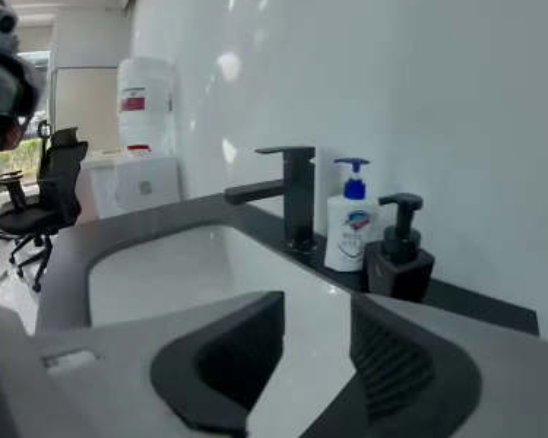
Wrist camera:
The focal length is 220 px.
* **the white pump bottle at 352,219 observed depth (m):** 0.285
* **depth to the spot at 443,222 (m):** 0.254
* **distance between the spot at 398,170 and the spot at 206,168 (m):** 0.684
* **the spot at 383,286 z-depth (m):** 0.229
